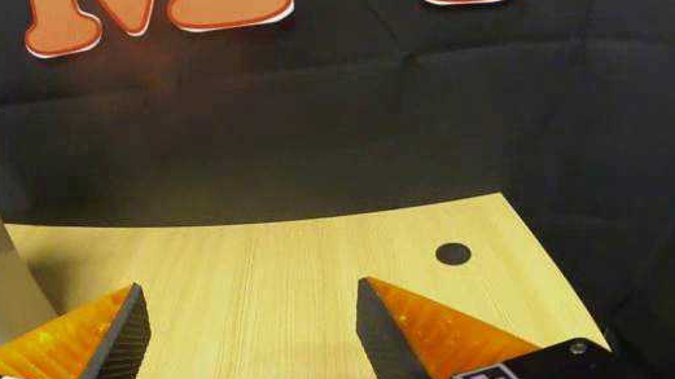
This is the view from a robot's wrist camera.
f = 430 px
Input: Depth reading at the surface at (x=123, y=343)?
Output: approximately 0.104 metres
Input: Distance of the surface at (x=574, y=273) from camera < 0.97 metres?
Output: yes
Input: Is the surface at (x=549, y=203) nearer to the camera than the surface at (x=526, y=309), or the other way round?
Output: the surface at (x=526, y=309)
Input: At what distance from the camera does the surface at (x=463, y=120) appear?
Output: approximately 0.498 metres
